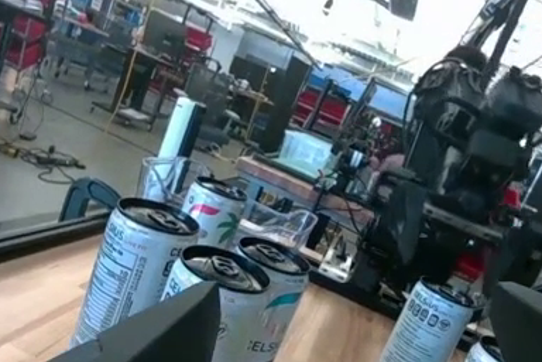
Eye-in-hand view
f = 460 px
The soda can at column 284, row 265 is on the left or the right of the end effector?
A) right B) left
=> B)
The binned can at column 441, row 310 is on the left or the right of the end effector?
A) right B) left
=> A)
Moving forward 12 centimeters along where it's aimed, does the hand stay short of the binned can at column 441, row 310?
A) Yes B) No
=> A)
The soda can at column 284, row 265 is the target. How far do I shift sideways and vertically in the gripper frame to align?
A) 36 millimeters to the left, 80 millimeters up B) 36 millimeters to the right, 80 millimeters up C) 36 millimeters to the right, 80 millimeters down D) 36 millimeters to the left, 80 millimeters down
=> D)
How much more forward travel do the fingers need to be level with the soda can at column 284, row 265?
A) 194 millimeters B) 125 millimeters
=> A)
